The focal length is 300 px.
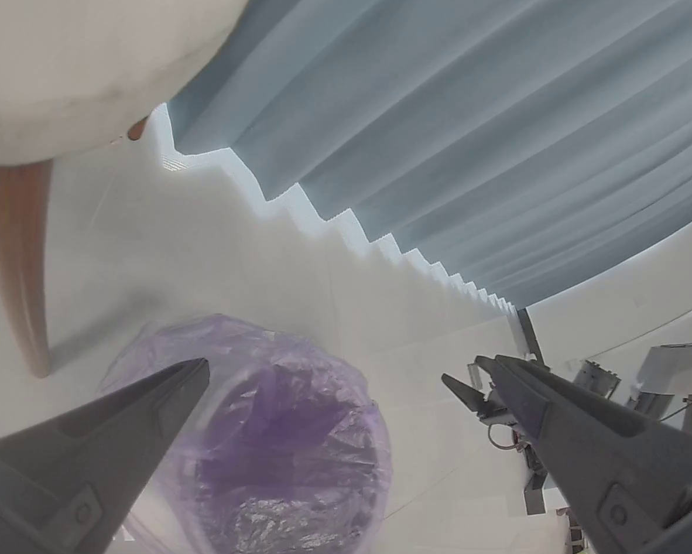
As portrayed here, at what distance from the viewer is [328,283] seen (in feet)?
2.464

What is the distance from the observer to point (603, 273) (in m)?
2.011

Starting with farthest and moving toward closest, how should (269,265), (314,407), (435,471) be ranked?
(435,471) > (269,265) > (314,407)

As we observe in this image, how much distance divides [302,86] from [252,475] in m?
0.572

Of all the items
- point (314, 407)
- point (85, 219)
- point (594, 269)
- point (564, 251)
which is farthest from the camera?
point (594, 269)

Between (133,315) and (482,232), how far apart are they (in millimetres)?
1076

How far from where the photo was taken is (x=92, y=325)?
0.340 m

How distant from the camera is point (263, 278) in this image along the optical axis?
0.603 meters

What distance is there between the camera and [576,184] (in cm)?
83.7

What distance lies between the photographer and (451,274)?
1.406 meters

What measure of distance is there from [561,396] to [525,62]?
2.018 ft

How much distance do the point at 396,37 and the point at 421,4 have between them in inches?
2.64

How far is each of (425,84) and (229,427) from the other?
24.61 inches

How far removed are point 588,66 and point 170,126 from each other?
3.114 ft

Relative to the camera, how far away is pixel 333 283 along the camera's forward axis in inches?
30.07

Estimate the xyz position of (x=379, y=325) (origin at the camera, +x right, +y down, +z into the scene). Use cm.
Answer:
(9.2, 13.5, 84.9)

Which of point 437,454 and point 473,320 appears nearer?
point 437,454

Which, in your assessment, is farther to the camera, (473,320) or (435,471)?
(473,320)

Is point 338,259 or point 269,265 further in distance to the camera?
point 338,259

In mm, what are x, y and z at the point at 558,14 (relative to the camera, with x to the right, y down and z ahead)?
(397, -452, 344)

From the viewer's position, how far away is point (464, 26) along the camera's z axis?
0.334 meters

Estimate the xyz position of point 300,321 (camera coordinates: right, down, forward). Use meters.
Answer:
(-0.094, 0.094, 0.639)

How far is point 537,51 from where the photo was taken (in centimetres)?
39.6
